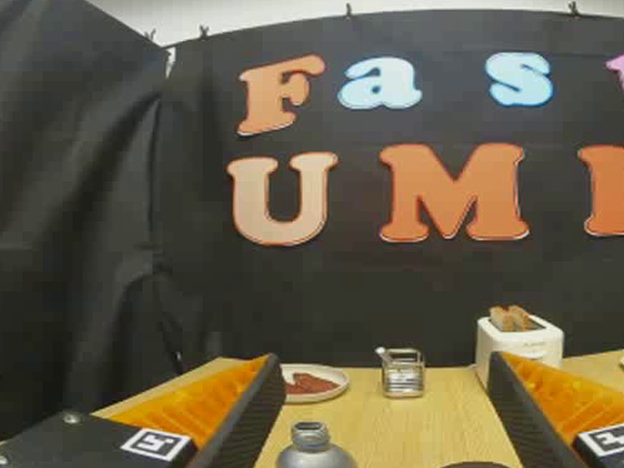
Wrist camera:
> The point at <166, 203>: less than 2000 mm from camera?
Yes
> Where in the image do you see the toaster, and how far from the camera (in mm)?
<519, 342>, 592 mm
